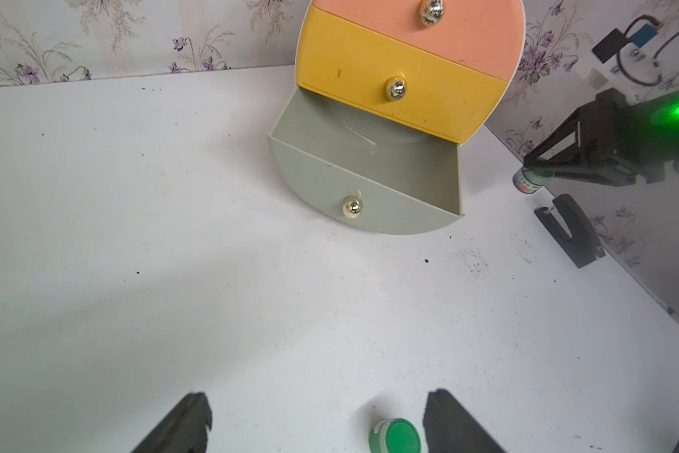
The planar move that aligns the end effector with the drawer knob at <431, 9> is 4.0 inches right and 5.0 inches up.
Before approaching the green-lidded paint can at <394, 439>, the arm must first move 2.4 inches right and 6.7 inches down.
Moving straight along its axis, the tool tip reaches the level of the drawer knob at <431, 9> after 10.6 inches.
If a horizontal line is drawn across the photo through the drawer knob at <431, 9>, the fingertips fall below it.
